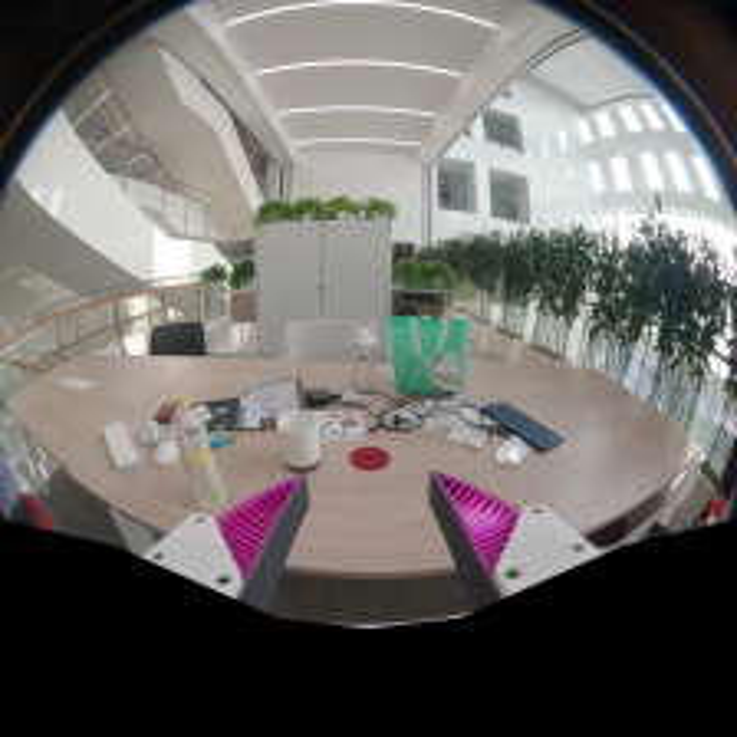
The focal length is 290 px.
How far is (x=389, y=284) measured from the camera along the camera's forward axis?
3.201m

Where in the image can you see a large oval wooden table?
(396, 495)

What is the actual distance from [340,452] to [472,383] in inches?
25.42

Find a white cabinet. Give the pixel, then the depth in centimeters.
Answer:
(324, 264), 309.6 centimeters

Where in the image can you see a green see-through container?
[419,353]

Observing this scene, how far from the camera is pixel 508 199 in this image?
6.728 m

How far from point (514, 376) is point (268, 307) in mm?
2838

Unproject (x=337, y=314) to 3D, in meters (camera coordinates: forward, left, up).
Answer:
(3.274, 0.364, 0.608)

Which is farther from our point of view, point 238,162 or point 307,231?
point 238,162

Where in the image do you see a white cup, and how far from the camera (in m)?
(304, 435), 0.540 m

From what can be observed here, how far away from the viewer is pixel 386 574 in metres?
0.346

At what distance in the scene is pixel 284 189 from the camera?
24.636ft

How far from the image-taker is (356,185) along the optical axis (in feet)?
24.893

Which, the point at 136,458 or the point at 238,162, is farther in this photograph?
the point at 238,162

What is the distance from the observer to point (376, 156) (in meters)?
7.281

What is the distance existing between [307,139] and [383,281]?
705.9 centimetres

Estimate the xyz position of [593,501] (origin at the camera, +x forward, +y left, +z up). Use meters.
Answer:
(0.412, -0.482, -0.289)

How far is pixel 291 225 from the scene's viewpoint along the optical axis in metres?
2.916

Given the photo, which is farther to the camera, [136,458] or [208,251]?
[208,251]

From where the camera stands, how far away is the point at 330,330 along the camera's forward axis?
136.5 centimetres

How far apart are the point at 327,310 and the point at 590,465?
3051mm
